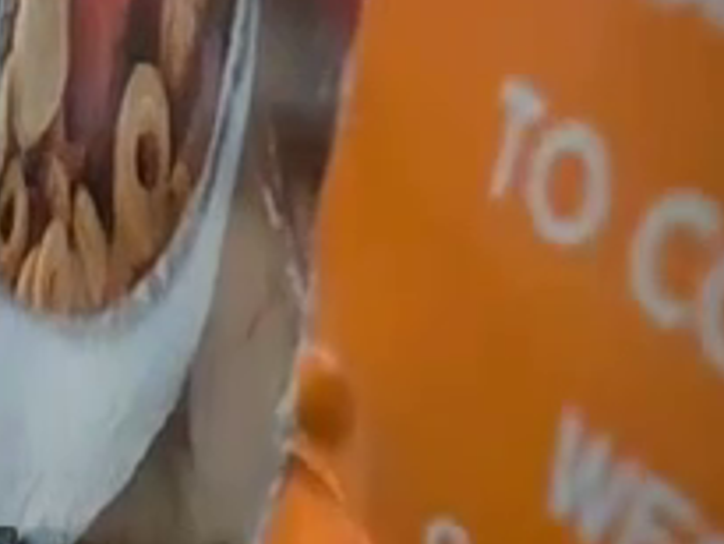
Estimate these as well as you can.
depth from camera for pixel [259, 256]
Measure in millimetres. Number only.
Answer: 85
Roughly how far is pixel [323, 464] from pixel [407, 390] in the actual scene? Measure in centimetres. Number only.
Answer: 0.9
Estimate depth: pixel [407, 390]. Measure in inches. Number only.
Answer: 2.7
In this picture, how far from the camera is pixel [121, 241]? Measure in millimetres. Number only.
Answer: 103
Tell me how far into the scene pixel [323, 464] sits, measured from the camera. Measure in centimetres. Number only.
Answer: 7.3
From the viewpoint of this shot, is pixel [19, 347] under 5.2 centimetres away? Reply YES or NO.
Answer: NO
